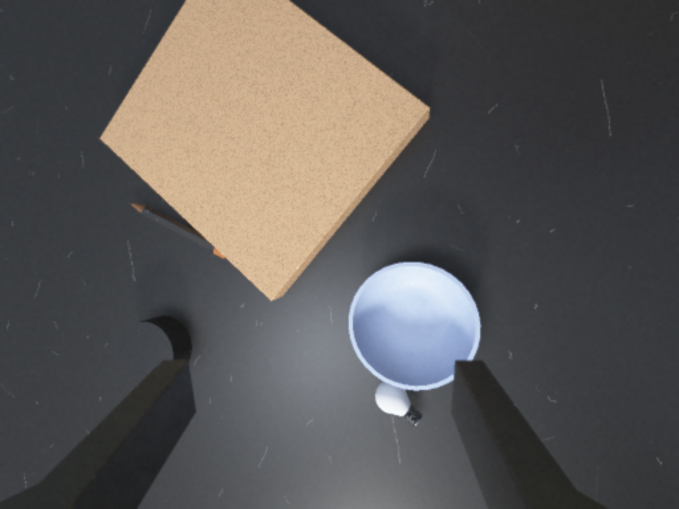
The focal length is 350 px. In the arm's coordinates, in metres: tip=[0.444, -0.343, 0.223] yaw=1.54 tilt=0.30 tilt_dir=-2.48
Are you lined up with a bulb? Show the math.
Bulb: pixel (397, 402)
Spot straight below the gripper: (386, 293)
Error right in the picture: about 0.010 m
Error up in the picture: about -0.080 m
Picture right, in the arm's axes = (cos(yaw), sin(yaw)) = (cos(1.54), sin(1.54)) = (0.031, 1.000)
Picture up, in the arm's axes = (-sin(yaw), cos(yaw)) = (-1.000, 0.031)
Move = error right * picture right + error up * picture up = 0.010 * (0.031, 1.000) + (-0.080) * (-1.000, 0.031) = (0.080, 0.008) m
New position = tip + move = (0.444, -0.343) + (0.080, 0.008) = (0.524, -0.335) m
Length of the move = sqrt(0.080^2 + 0.008^2) = 0.080 m
Lined up (within 0.02 m)? 0.080 >= 0.02, so no
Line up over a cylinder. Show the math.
Cylinder: pixel (153, 345)
Spot straight below the gripper: (386, 293)
Error right in the picture: about -0.202 m
Error up in the picture: about -0.047 m
Picture right, in the arm's axes = (cos(yaw), sin(yaw)) = (cos(1.54), sin(1.54)) = (0.031, 1.000)
Picture up, in the arm's axes = (-sin(yaw), cos(yaw)) = (-1.000, 0.031)
Move = error right * picture right + error up * picture up = -0.202 * (0.031, 1.000) + (-0.047) * (-1.000, 0.031) = (0.041, -0.203) m
New position = tip + move = (0.444, -0.343) + (0.041, -0.203) = (0.485, -0.546) m
Length of the move = sqrt(0.041^2 + (-0.203)^2) = 0.207 m
Already lined up (within 0.02 m)? 0.207 >= 0.02, so no
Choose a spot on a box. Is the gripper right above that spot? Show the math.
Box: pixel (261, 131)
Spot straight below the gripper: (386, 293)
Error right in the picture: about -0.095 m
Error up in the picture: about 0.129 m
Picture right, in the arm's axes = (cos(yaw), sin(yaw)) = (cos(1.54), sin(1.54)) = (0.031, 1.000)
Picture up, in the arm's axes = (-sin(yaw), cos(yaw)) = (-1.000, 0.031)
Move = error right * picture right + error up * picture up = -0.095 * (0.031, 1.000) + 0.129 * (-1.000, 0.031) = (-0.132, -0.091) m
New position = tip + move = (0.444, -0.343) + (-0.132, -0.091) = (0.312, -0.434) m
Length of the move = sqrt((-0.132)^2 + (-0.091)^2) = 0.160 m
Lined up (within 0.02 m)? 0.160 >= 0.02, so no
